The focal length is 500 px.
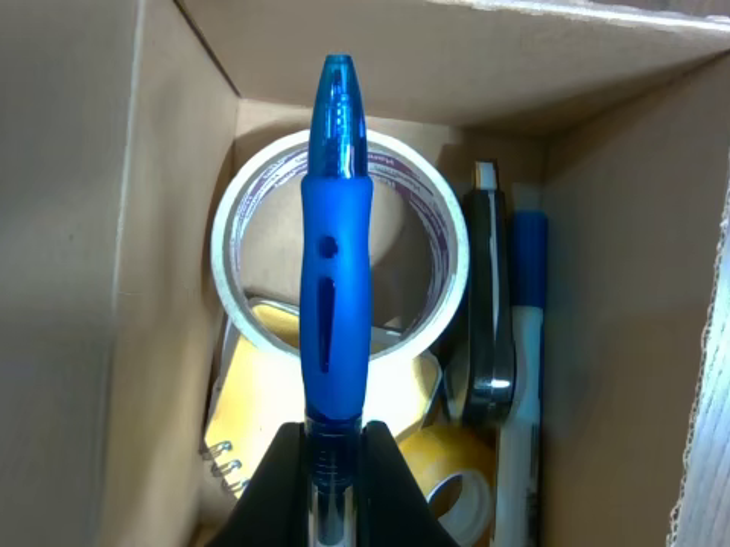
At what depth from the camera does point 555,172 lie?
19.1 cm

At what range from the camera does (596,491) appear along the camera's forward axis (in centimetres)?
14.9

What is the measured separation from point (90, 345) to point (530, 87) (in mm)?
137

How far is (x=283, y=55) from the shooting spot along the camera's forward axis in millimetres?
144

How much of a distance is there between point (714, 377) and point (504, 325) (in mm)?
116

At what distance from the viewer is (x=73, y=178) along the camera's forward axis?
0.104m

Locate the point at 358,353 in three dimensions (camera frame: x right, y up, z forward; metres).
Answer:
(-0.001, -0.012, 0.076)

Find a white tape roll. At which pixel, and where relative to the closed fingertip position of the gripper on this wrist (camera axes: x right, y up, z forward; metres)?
(450, 215), offset (0.037, 0.054, 0.077)

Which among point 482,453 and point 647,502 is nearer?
point 647,502

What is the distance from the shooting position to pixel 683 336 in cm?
12.1

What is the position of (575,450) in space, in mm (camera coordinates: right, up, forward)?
(67, -57, 162)

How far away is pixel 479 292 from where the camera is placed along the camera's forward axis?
17.7 centimetres

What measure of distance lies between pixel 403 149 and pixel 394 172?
0.051ft

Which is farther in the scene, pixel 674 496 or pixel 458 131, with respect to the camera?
pixel 458 131

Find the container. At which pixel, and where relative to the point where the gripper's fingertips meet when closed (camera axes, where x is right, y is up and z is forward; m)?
(8, 274), offset (-0.072, 0.034, 0.009)

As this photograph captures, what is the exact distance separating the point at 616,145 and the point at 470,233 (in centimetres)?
5.2

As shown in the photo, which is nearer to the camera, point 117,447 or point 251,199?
point 117,447

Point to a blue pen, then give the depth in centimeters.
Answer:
(333, 245), 7.2 centimeters

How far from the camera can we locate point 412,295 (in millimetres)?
207

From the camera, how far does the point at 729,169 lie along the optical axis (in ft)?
0.368
